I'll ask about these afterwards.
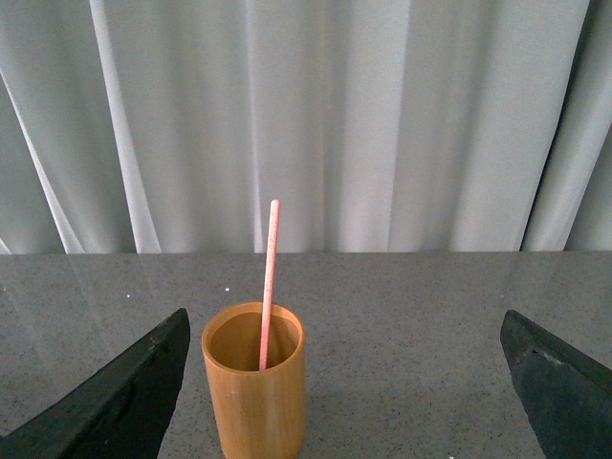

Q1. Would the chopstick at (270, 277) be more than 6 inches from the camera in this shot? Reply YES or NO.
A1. YES

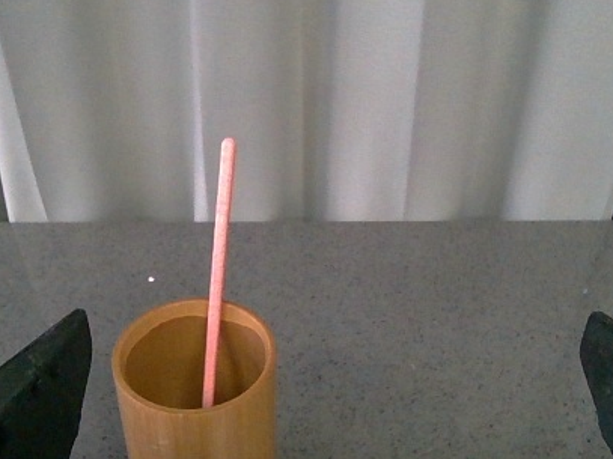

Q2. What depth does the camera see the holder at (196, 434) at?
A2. roughly 11.1 inches

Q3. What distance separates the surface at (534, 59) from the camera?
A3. roughly 23.0 inches

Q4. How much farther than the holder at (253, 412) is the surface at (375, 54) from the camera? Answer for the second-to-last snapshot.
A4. roughly 8.1 inches

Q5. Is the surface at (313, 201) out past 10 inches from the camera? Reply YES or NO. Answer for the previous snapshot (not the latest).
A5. YES

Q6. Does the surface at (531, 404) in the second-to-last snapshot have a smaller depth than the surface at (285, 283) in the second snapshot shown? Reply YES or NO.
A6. YES

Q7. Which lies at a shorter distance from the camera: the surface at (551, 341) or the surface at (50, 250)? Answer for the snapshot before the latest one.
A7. the surface at (551, 341)

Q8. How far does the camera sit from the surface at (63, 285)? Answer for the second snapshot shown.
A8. roughly 21.8 inches

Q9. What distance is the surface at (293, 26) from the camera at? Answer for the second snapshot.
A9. roughly 21.5 inches

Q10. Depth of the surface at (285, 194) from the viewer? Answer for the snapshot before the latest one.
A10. roughly 23.6 inches

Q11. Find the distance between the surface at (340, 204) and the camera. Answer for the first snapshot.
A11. roughly 24.5 inches

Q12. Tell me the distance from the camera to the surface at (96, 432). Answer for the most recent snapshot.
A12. roughly 16.4 inches

